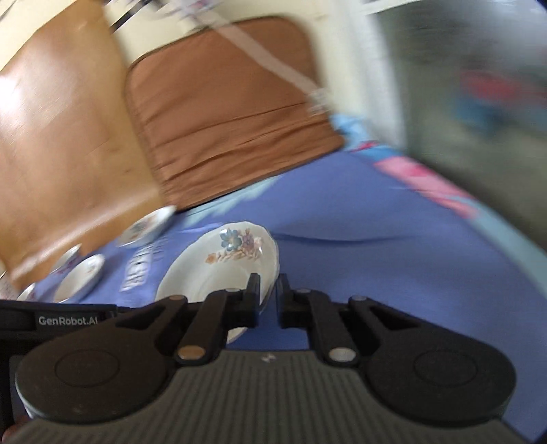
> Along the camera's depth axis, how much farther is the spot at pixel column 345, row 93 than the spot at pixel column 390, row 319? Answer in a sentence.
Taking the spot at pixel column 390, row 319 as the reference, the spot at pixel column 345, row 93 is farther away by 16.1 in.
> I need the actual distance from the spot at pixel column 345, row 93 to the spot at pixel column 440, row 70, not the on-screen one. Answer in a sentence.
The distance separating the spot at pixel column 345, row 93 and the spot at pixel column 440, row 70 is roughly 9.3 in.
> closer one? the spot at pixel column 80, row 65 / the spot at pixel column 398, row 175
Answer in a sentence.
Of the spot at pixel column 398, row 175 and the spot at pixel column 80, row 65, the one nearer the lens is the spot at pixel column 398, row 175.
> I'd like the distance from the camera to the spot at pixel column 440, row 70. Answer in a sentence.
The distance from the camera to the spot at pixel column 440, row 70 is 10.6 in.
